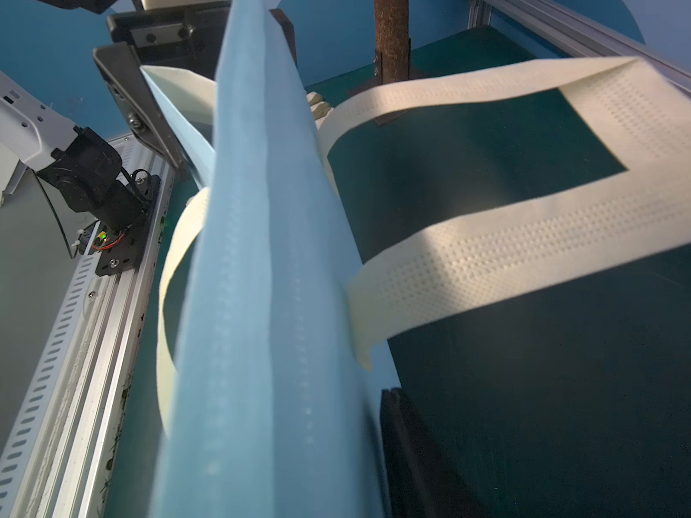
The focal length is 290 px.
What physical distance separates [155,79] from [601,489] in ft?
1.310

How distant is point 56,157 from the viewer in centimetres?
33.7

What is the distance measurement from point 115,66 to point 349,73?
1.948 ft

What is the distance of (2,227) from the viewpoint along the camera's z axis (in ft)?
1.764

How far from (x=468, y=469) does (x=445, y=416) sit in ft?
0.126

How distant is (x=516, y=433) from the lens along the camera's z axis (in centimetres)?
26.6

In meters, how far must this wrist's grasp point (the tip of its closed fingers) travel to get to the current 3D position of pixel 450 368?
0.237

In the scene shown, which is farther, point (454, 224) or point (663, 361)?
point (663, 361)

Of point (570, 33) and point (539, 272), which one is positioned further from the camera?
point (570, 33)

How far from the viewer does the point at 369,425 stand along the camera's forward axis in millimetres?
74

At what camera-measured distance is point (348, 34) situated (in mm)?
607

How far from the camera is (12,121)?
0.300m

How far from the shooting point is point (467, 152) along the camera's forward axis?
0.452m

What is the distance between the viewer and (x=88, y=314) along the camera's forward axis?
0.404 m

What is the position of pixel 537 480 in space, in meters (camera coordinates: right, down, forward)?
(0.151, 0.164, 0.248)

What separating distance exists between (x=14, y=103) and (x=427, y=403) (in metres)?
0.533

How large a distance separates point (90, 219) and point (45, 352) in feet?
0.750

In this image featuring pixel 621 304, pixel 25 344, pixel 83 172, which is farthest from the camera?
pixel 25 344

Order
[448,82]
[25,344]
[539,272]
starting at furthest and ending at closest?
1. [25,344]
2. [448,82]
3. [539,272]

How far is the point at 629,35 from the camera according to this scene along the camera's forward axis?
1.331 feet

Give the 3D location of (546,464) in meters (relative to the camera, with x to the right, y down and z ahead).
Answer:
(0.162, 0.155, 0.253)

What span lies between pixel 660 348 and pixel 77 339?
0.665 metres

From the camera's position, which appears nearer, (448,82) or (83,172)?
(448,82)

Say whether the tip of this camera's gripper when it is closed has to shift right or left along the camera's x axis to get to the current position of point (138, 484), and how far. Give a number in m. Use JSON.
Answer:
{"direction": "left", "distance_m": 0.205}

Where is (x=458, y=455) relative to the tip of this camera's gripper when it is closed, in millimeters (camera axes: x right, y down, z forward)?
(102, 111, 166)

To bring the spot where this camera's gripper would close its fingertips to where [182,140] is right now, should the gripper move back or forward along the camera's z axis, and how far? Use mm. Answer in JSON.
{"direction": "forward", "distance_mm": 60}

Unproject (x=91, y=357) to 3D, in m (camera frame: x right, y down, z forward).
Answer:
(-0.340, 0.122, 0.372)
